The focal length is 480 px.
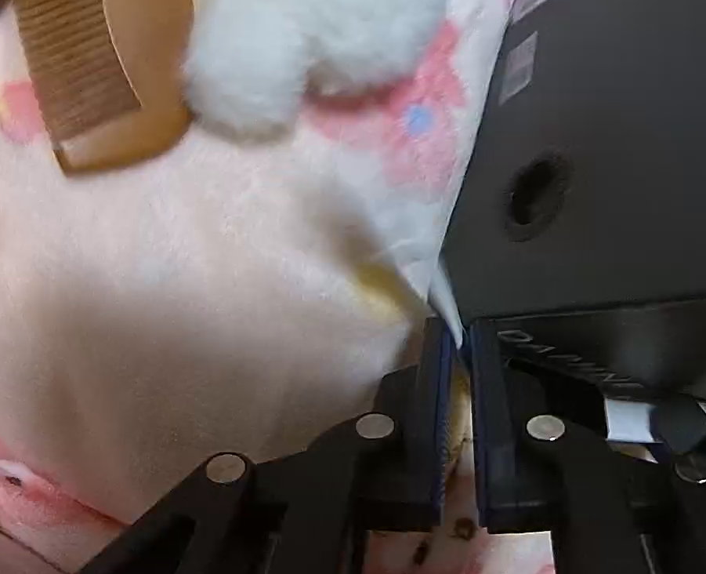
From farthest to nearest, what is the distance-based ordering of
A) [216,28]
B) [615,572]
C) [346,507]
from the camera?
[216,28], [346,507], [615,572]

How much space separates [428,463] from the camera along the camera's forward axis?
0.265ft

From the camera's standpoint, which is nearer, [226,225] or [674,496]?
[674,496]

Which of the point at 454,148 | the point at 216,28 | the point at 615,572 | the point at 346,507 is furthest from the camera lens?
the point at 454,148

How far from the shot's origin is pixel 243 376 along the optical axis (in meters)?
0.105

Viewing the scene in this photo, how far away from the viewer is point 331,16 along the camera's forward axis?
3.98 inches

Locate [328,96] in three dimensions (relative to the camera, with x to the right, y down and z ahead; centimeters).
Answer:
(-0.7, -4.8, 11.7)

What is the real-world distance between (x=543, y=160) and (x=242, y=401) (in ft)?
0.306

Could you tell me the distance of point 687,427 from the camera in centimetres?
13.5

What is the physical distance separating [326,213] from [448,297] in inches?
1.52

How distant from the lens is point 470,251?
12.4cm

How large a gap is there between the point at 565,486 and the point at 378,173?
0.087 metres

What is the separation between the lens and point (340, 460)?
79mm

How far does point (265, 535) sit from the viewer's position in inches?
2.95

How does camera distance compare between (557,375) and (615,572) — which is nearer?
(615,572)

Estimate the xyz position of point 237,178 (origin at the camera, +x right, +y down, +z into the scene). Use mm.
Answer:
(-27, -24, 105)

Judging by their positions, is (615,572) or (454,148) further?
(454,148)

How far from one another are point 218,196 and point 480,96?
90 mm

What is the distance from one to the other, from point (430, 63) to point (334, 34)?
4.1 centimetres

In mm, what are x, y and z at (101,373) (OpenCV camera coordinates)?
(-55, 20, 94)

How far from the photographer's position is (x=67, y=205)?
0.090m

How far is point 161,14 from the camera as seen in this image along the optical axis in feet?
0.314
